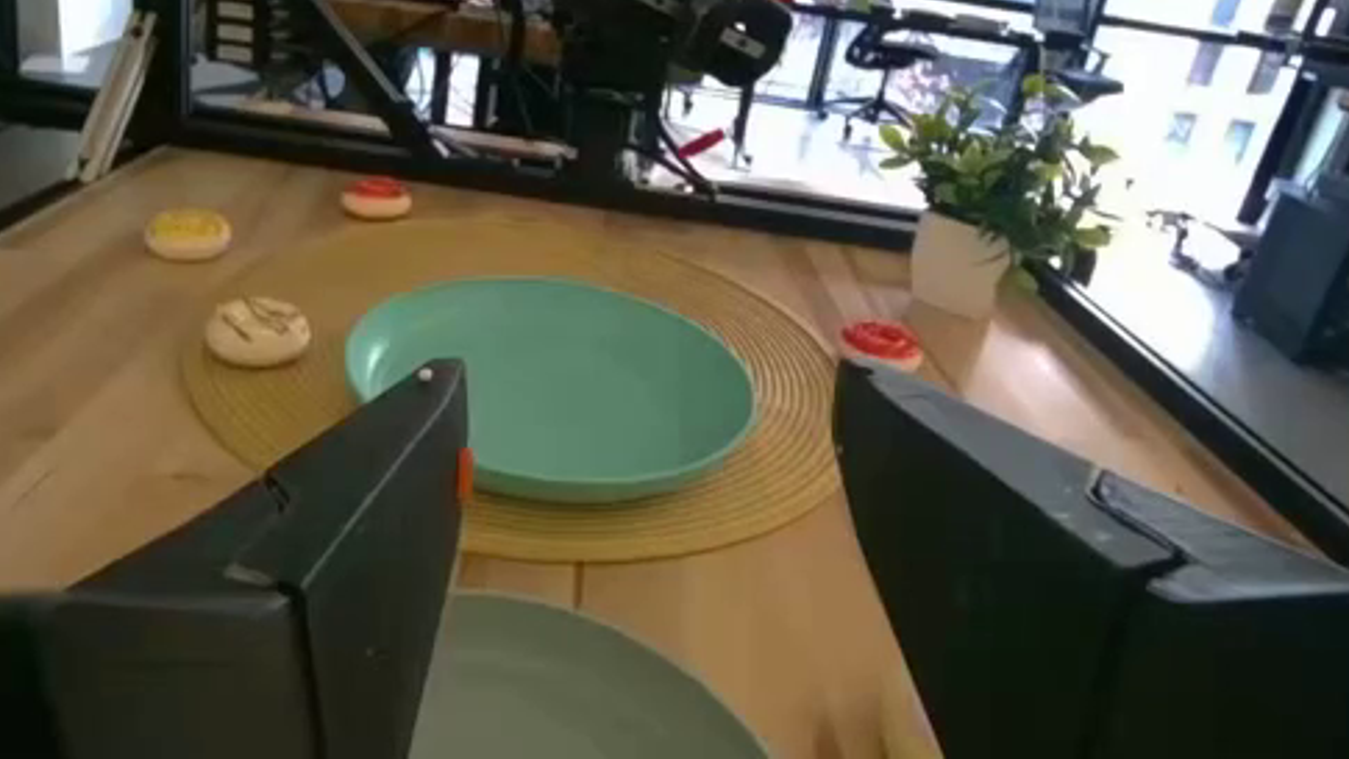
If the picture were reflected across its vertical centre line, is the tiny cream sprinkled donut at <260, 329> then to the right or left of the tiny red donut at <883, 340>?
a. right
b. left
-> a
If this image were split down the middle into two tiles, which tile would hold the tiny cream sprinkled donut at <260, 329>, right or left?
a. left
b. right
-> a
